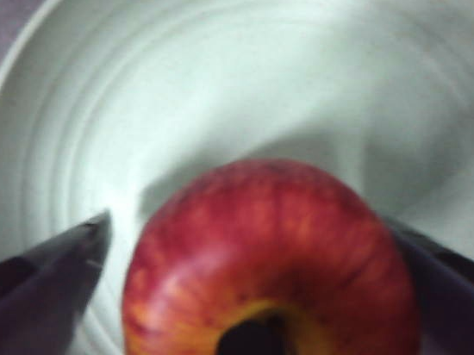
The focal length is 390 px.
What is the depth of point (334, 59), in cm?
12.6
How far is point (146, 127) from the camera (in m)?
0.137
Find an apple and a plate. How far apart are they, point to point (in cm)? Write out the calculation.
Apple: pixel (266, 242), depth ≈ 7.1 cm
Plate: pixel (356, 58), depth ≈ 12.4 cm
Difference across the image ≈ 5.6 cm
Depth difference = 12.4 - 7.1 = 5.3 cm
Total distance = √(difference across the image² + depth difference²) = √(5.6² + 5.3²) = 7.7 cm
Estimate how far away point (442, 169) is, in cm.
12.4
